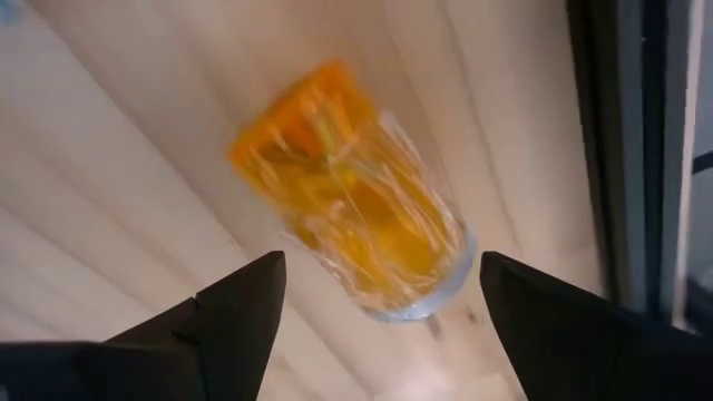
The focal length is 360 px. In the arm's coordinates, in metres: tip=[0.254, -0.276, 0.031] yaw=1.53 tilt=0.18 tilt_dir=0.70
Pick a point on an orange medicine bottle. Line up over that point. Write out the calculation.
Orange medicine bottle: pixel (355, 226)
Spot straight below the gripper: (379, 241)
Offset right in the image: about -0.008 m
Offset up in the image: about 0.006 m
Image right, in the arm's axes = (cos(yaw), sin(yaw)) = (cos(1.53), sin(1.53)) = (0.041, 0.999)
Image up, in the arm's axes = (-sin(yaw), cos(yaw)) = (-0.999, 0.041)
Move = offset right * image right + offset up * image up = -0.008 * (0.041, 0.999) + 0.006 * (-0.999, 0.041) = (-0.006, -0.008) m
New position = tip + move = (0.254, -0.276) + (-0.006, -0.008) = (0.248, -0.284) m
Length of the move = sqrt((-0.006)^2 + (-0.008)^2) = 0.010 m
Lined up before the move (within 0.02 m)? 0.010 < 0.02, so yes
